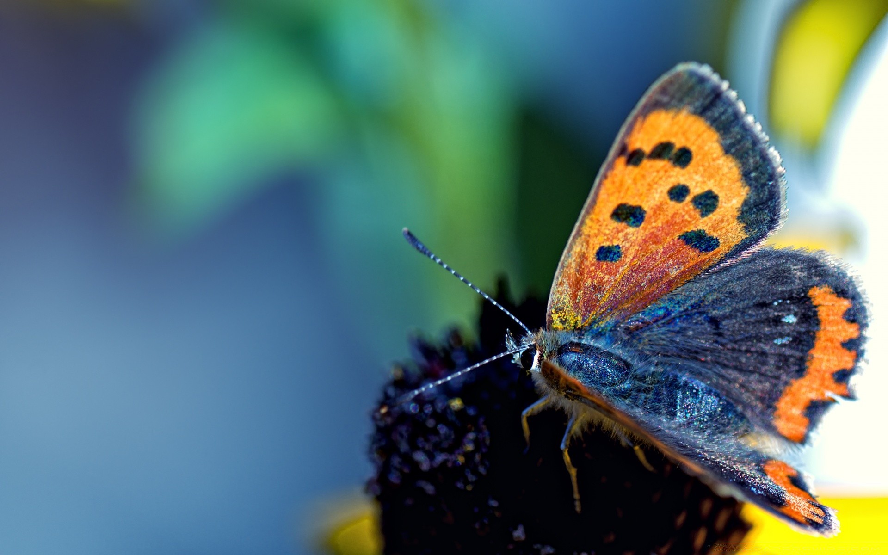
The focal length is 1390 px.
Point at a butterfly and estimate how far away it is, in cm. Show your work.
Pixel: (695, 305)
Edges: (645, 95), (745, 500)
Size in pixels = sqrt((745 - 645)^2 + (500 - 95)^2) = 417 px
True size: about 2.1 cm
Depth = focal length * true size / size in pixels = 1390 * 2.1 / 417 = 7.0 cm
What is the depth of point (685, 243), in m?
0.072
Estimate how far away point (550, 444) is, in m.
0.077
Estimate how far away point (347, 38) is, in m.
0.091
